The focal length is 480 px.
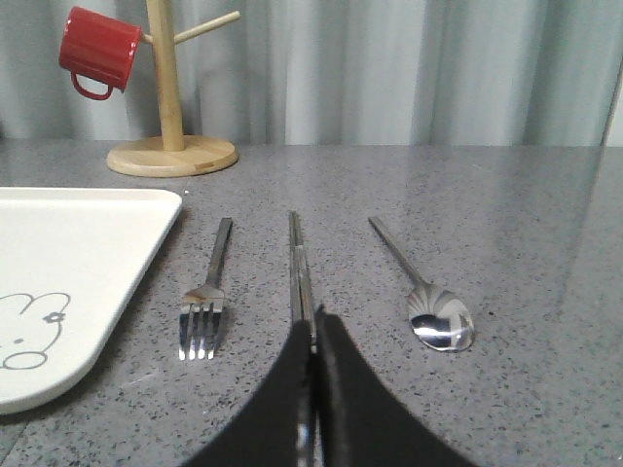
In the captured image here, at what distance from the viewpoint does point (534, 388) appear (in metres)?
0.24

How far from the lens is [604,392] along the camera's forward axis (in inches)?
9.27

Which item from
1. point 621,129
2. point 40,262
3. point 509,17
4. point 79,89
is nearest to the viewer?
point 40,262

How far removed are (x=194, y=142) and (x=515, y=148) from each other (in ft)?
1.41

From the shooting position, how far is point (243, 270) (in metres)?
0.34

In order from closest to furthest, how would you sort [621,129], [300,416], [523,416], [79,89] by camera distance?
[300,416], [523,416], [79,89], [621,129]

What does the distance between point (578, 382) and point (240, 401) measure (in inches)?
6.57

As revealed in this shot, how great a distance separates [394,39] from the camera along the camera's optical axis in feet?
2.00

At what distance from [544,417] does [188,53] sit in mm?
564

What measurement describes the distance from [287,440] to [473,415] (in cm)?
18.1

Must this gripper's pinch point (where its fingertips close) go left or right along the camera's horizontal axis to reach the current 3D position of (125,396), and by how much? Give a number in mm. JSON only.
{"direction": "left", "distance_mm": 89}

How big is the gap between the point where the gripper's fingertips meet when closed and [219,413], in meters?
0.12

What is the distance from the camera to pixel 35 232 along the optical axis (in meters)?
0.38

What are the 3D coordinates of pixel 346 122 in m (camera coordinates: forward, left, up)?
(0.658, -0.052, 0.138)

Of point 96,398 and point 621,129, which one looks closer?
point 96,398

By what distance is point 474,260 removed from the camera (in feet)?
1.18

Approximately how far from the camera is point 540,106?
25.85 inches

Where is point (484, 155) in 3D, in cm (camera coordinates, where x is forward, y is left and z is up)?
(62.7, -22.9, 8.7)

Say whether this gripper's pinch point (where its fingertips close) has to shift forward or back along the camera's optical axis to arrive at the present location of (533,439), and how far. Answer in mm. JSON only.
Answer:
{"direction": "forward", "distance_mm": 92}

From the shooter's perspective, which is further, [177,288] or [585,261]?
[585,261]

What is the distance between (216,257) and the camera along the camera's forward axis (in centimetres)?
35.1

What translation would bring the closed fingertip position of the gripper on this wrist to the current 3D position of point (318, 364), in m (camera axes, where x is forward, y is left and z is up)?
(-0.026, 0.001, 0.005)

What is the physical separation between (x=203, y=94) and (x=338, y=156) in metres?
0.20

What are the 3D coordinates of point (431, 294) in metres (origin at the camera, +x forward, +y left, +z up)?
(0.286, -0.073, -0.043)

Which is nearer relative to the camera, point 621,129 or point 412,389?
point 412,389

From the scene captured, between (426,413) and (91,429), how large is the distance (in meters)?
0.15

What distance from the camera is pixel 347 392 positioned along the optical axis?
0.08 metres
